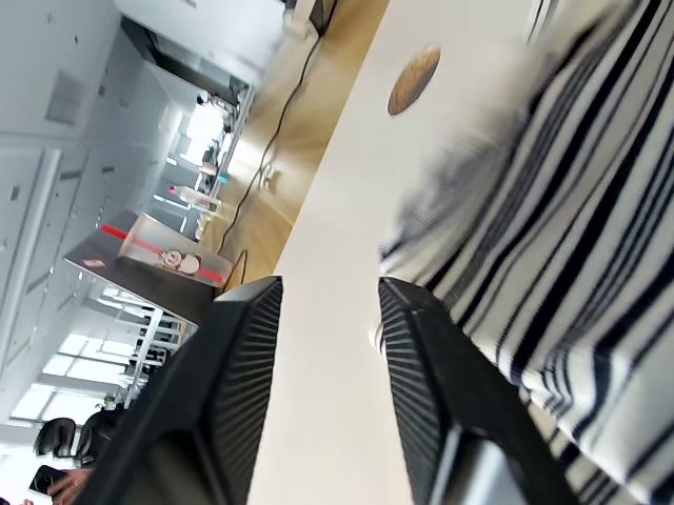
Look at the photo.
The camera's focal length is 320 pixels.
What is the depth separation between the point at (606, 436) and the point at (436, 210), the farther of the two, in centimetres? 7.6 centimetres
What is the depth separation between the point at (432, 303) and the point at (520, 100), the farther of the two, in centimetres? 4.1 centimetres
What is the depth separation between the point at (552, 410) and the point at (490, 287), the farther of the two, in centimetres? 2.7 centimetres
